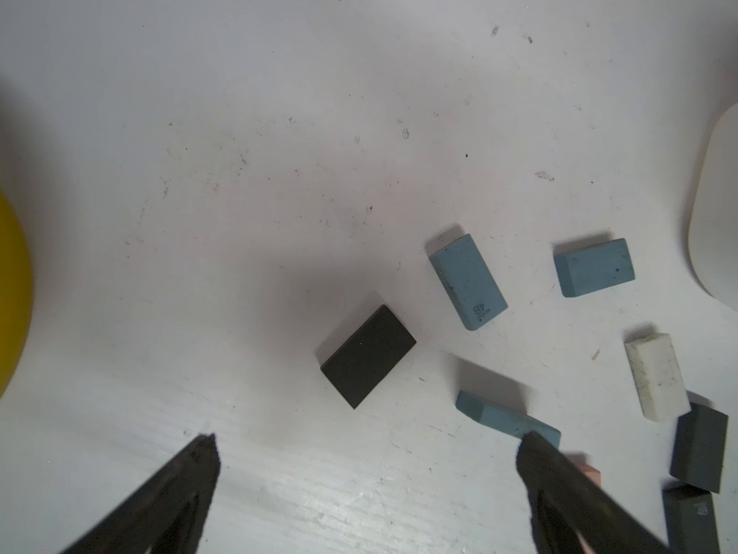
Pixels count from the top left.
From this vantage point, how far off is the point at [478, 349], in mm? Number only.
177
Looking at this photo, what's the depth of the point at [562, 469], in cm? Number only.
7.8
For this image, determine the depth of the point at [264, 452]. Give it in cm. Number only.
15.1
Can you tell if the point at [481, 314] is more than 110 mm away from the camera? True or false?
True
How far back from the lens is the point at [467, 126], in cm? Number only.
18.7
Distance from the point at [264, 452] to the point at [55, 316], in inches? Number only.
4.4
